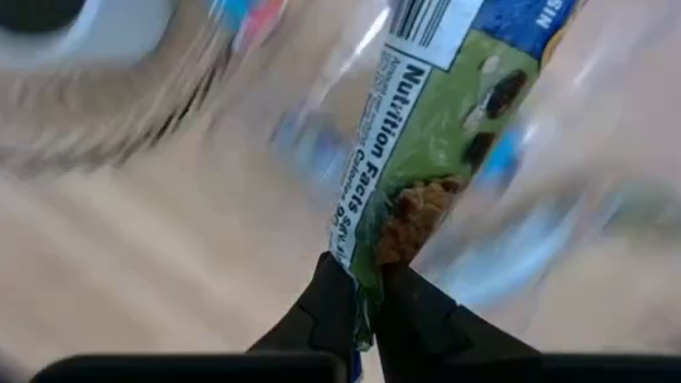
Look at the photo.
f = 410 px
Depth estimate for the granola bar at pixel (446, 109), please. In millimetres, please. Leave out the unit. 78
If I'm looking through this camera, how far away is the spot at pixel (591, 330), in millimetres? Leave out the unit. 307
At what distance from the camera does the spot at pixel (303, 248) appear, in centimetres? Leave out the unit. 29.7
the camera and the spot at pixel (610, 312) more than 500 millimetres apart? no
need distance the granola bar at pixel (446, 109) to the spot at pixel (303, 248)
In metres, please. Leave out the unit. 0.231
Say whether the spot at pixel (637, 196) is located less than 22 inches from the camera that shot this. yes
